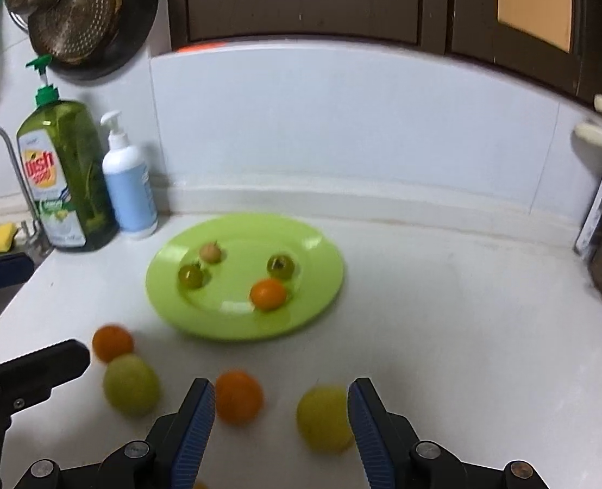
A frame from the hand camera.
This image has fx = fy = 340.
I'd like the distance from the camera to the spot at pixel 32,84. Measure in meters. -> That's 0.38 meters.
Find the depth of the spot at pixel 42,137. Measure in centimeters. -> About 31 centimeters.
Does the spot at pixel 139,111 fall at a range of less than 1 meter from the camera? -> yes
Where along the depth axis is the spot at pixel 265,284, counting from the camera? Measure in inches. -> I'd estimate 13 inches.
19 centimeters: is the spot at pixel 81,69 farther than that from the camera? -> yes
